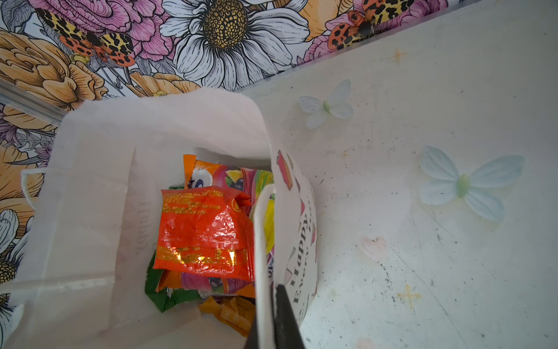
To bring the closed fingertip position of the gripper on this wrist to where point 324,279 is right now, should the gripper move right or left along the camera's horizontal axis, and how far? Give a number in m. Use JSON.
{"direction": "right", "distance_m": 0.079}

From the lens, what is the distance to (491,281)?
8.90 inches

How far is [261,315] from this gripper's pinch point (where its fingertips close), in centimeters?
2.5

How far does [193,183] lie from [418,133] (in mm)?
332

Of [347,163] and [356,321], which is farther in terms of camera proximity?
[347,163]

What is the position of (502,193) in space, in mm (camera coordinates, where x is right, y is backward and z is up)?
(286, -244, -10)

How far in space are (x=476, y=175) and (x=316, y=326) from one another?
11.48 inches

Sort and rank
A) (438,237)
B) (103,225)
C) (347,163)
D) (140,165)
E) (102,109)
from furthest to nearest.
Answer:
1. (347,163)
2. (438,237)
3. (140,165)
4. (103,225)
5. (102,109)

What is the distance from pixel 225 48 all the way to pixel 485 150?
489mm

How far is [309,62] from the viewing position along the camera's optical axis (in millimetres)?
448

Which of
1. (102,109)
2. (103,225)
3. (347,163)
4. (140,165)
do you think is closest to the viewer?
(102,109)

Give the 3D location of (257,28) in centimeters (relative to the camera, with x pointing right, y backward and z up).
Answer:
(-3.2, -39.4, 29.5)

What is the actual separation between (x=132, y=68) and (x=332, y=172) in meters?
0.53

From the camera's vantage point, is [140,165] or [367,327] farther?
[367,327]

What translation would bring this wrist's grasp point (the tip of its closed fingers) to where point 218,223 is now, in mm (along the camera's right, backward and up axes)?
(-44, -66, 21)

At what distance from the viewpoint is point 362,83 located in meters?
0.37

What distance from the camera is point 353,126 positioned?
349 millimetres

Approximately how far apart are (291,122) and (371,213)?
0.23 metres

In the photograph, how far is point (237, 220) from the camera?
16.0 cm

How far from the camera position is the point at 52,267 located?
14.3 centimetres

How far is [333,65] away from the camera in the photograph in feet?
1.34

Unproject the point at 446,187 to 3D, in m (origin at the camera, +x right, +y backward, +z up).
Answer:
(0.238, -0.269, -0.003)

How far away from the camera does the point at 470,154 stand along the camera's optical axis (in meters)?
0.27

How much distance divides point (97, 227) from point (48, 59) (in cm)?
56.8

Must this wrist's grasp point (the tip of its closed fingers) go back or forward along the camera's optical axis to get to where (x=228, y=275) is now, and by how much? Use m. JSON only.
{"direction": "forward", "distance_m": 0.067}

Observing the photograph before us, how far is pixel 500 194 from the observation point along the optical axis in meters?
0.24

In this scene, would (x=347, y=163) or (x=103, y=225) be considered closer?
(x=103, y=225)
